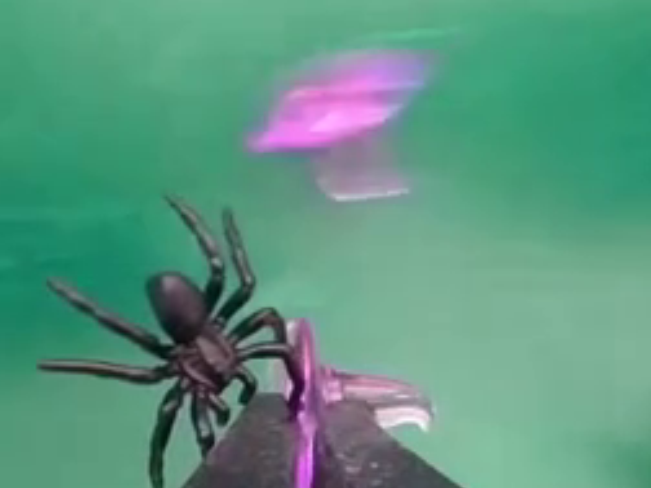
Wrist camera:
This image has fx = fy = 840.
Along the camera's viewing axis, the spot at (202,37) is 12 cm out.
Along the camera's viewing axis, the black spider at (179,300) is 12 cm out.
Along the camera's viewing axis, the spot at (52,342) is 12 cm out.
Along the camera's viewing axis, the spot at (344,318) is 14 cm out.
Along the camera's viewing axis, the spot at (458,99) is 14 cm out.
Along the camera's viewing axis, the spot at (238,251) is 13 cm out.
